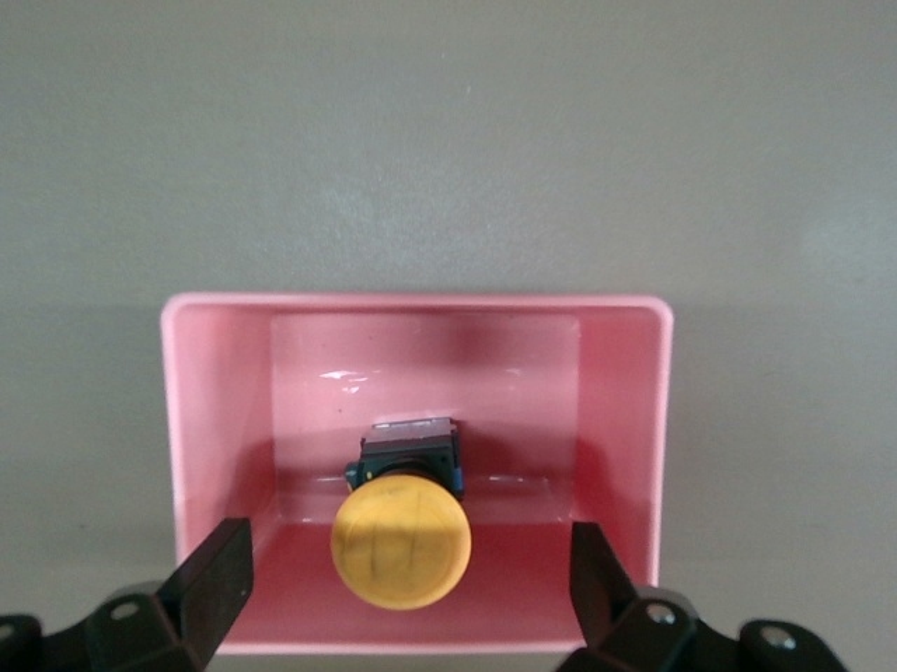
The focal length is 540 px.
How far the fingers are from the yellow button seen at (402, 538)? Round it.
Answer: 2 centimeters
